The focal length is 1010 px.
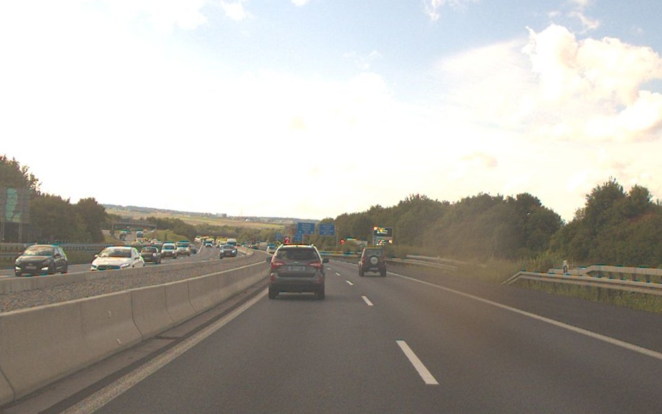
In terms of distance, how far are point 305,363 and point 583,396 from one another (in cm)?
445

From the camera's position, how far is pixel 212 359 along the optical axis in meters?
14.5

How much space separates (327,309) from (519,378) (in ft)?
49.0

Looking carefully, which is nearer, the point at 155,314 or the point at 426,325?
the point at 155,314

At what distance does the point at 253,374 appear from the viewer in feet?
41.5

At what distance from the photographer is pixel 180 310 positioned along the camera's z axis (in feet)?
72.8

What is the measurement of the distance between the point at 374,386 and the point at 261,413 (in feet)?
7.67

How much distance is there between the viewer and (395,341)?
57.5ft

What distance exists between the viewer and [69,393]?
11.2 m

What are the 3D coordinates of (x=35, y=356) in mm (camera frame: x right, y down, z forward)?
(-3366, 1628, 11518)

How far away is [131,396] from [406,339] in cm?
805

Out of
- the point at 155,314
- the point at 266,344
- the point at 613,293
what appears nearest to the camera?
the point at 266,344

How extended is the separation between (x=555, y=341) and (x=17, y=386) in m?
10.2

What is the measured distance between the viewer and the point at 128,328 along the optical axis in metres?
16.6

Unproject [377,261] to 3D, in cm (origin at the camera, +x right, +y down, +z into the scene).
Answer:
(279, 315, 6093)

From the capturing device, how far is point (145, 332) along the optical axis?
58.0 feet

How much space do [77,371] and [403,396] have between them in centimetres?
443

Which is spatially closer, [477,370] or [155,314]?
[477,370]

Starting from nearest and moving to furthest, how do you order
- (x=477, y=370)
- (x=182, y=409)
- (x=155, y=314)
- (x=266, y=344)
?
(x=182, y=409) → (x=477, y=370) → (x=266, y=344) → (x=155, y=314)

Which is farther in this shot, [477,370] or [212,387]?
[477,370]

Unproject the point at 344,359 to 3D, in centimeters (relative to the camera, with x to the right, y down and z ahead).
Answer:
(20, 213, 1466)

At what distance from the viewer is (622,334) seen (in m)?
19.0

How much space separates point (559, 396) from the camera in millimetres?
10910
